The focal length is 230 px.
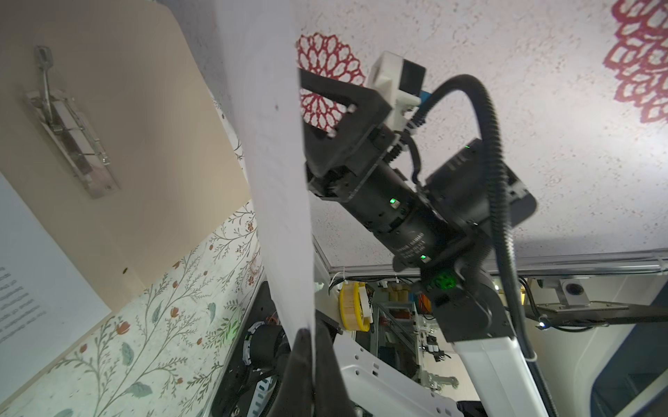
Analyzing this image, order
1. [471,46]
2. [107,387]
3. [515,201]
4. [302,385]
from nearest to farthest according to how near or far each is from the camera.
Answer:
[302,385], [515,201], [107,387], [471,46]

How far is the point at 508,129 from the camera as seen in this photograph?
1.301ft

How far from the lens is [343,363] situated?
31.9 centimetres

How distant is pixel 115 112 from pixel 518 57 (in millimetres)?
534

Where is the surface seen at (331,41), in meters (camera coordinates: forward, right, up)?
(0.375, 0.025, 0.249)

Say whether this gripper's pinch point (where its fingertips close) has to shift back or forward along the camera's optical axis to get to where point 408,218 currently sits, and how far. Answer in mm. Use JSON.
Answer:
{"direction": "forward", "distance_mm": 113}

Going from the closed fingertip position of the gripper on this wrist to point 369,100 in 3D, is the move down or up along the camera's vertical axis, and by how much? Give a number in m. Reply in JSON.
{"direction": "up", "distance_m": 0.119}

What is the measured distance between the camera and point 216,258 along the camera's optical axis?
14.55 inches

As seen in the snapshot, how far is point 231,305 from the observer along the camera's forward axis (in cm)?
38.0

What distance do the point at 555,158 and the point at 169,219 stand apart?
62.9 cm

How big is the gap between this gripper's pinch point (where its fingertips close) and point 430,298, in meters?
0.163

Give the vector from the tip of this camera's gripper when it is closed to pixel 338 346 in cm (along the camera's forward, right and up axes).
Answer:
(24.0, 3.3, -13.7)

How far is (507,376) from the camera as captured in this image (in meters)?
0.220

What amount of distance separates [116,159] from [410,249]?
32.8 cm

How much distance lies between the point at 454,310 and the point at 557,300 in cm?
54.4

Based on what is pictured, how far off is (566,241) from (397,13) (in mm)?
575

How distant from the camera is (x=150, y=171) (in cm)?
29.6

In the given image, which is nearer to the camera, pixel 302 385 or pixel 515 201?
pixel 302 385

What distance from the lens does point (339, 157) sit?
16.2 cm

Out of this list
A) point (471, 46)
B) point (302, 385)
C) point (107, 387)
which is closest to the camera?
point (302, 385)

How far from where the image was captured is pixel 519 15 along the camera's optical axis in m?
0.306

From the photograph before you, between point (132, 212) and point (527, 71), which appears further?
point (527, 71)

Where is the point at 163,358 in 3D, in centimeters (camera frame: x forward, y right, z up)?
(28.0, -18.2, -17.2)

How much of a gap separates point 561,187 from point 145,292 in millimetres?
695

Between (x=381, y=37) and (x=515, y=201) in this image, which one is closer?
(x=515, y=201)

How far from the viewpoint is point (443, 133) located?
42.3 cm

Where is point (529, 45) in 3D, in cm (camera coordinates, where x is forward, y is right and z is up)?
(32.2, 29.6, 20.8)
